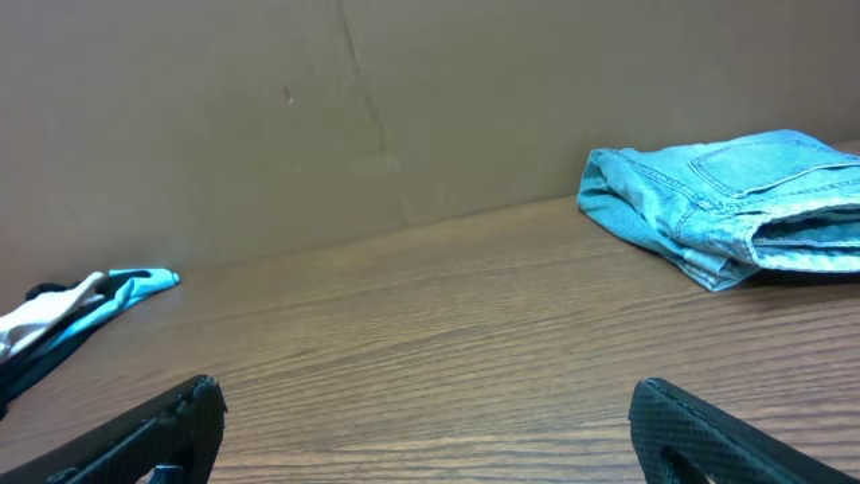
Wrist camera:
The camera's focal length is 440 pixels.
Measured only along the gripper's pointing direction, how far away from the fingertips is the light-blue garment at pixel 777,214, in mm? 228
Left of the end effector or right of it, where's the light-blue garment at pixel 777,214? right
